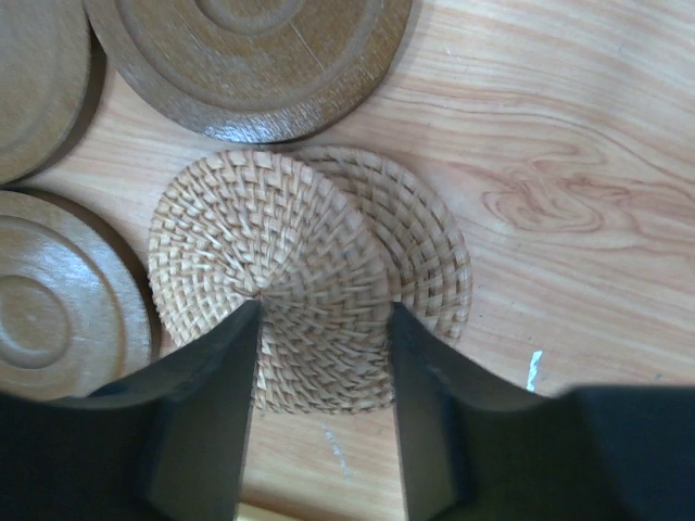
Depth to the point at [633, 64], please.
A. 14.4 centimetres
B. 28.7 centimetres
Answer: A
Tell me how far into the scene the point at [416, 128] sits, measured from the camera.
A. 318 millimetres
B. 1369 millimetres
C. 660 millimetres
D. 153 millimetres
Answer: D
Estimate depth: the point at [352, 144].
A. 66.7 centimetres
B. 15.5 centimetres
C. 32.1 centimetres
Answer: B
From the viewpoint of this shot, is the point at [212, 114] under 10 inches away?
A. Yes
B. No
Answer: A
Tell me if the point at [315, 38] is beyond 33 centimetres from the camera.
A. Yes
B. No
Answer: B
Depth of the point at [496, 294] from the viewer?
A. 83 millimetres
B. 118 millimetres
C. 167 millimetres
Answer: C
